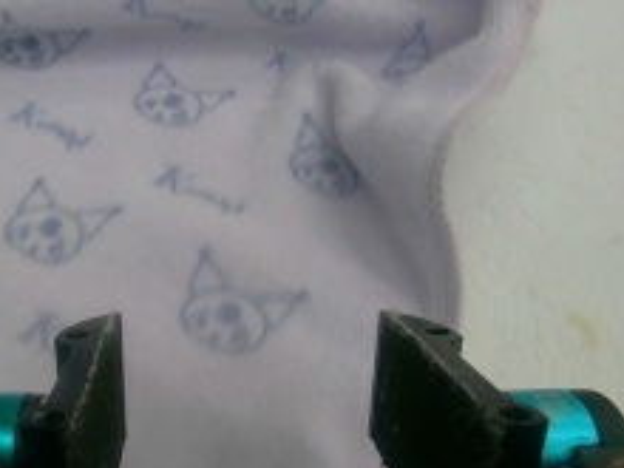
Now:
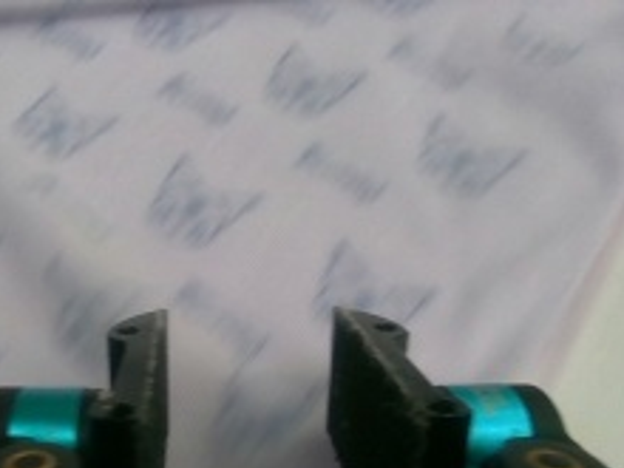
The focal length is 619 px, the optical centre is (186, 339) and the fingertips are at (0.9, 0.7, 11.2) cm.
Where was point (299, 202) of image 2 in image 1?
[161, 217]
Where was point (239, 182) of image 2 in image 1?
[98, 200]
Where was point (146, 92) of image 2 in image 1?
out of view
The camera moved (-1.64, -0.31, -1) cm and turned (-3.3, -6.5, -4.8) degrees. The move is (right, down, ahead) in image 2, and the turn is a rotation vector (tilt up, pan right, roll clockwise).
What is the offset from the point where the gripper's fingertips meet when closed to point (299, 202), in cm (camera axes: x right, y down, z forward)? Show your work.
Match in image 1: (161, 217)
Lens distortion: small
Without the rotation = (161, 217) rotated by (3.3, 6.5, 4.8) degrees = (243, 180)
Shift in x = 243 - 299 = -56 px
Pixels from centre = 243 - 186 = 57 px
Depth = (focal length × move right - pixels from centre × move ahead) / shift = (619 × (-1.64) - 57 × (-1)) / (-56) = (-1015.16 - (-57)) / (-56) = -958.16 / (-56) = 17.1 cm
Right of the camera = (x - centre x) × depth / focal length = (299 - 186) × 17.1 / 619 = 3.1 cm
Down from the camera = (y - centre y) × depth / focal length = (202 - 339) × 17.1 / 619 = -3.8 cm
Offset = (right, down, depth) - fingertips = (3.1, -3.8, 17.1) - (0.9, 0.7, 11.2) = (2.2, -4.5, 5.9) cm
Between the fingers? no
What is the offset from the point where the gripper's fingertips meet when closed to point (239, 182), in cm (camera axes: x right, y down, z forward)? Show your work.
Match in image 1: (98, 200)
Lens distortion: small
Without the rotation = (98, 200) rotated by (3.3, 6.5, 4.8) degrees = (181, 159)
Shift in x = 181 - 239 = -58 px
Pixels from centre = 181 - 186 = -5 px
Depth = (focal length × move right - pixels from centre × move ahead) / shift = (619 × (-1.64) - (-5) × (-1)) / (-58) = (-1015.16 - 5) / (-58) = -1020.16 / (-58) = 17.6 cm
Right of the camera = (x - centre x) × depth / focal length = (239 - 186) × 17.6 / 619 = 1.5 cm
Down from the camera = (y - centre y) × depth / focal length = (182 - 339) × 17.6 / 619 = -4.5 cm
Offset = (right, down, depth) - fingertips = (1.5, -4.5, 17.6) - (0.9, 0.7, 11.2) = (0.6, -5.2, 6.4) cm
Between the fingers? no
